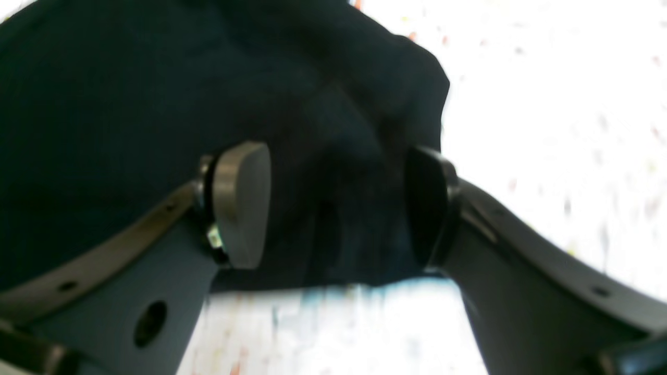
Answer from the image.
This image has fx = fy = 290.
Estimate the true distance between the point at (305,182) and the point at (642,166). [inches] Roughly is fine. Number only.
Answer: 9
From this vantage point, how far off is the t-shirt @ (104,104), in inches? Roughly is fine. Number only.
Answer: 8
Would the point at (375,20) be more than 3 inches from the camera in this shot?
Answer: Yes.
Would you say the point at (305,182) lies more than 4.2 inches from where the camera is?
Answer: Yes.
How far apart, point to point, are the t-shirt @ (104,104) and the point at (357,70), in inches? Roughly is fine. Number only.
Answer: 7
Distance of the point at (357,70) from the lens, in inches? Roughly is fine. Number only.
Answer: 7
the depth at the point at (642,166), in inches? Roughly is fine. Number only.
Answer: 8
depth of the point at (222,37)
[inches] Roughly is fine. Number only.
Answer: 8
